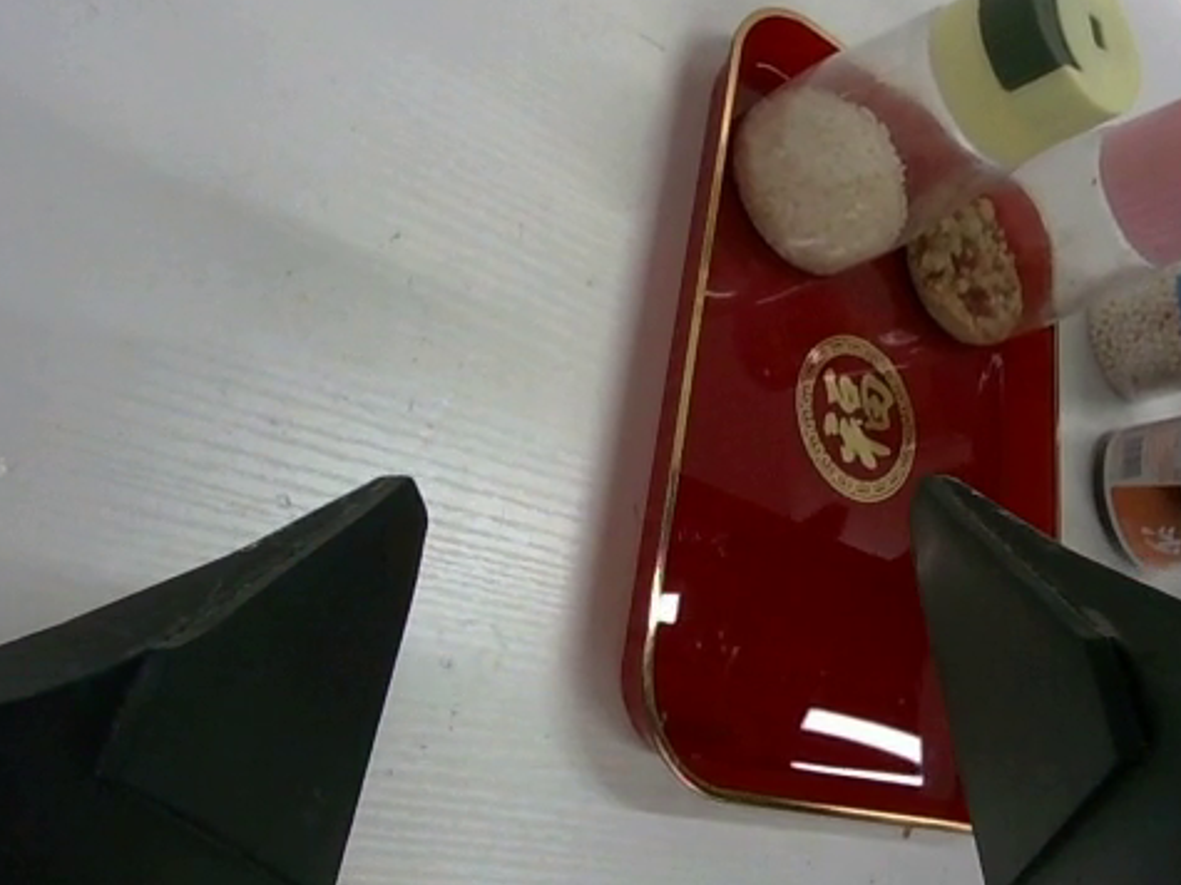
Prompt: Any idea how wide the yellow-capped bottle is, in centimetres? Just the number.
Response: 5.2

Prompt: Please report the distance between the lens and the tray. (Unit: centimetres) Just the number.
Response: 27.6

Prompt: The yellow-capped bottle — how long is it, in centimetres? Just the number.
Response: 11.8

